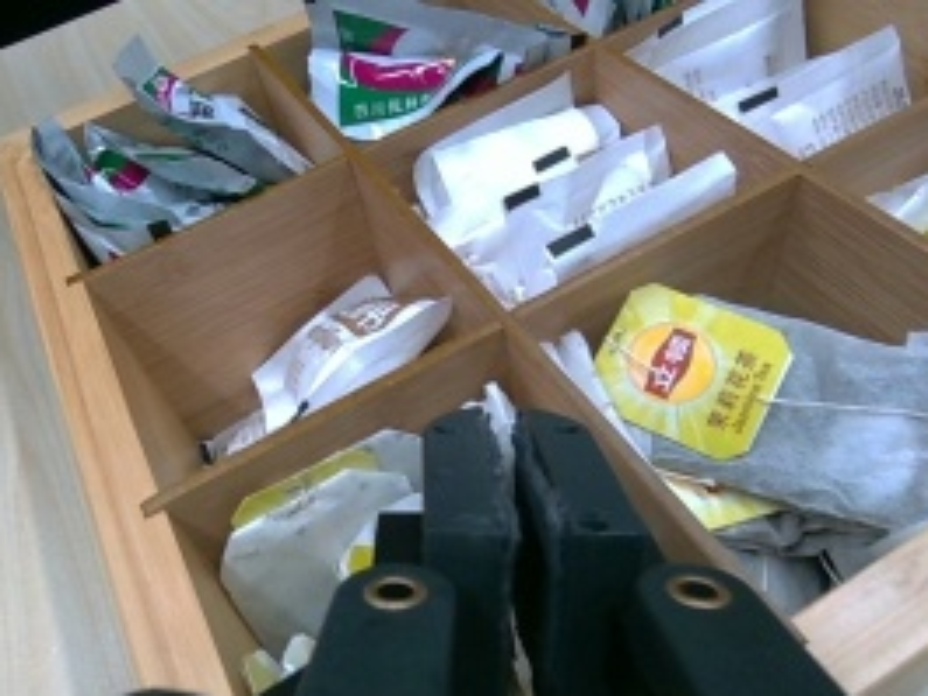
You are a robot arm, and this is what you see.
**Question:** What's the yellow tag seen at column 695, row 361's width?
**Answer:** 3.0 cm

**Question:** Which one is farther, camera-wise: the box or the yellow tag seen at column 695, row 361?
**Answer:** the box

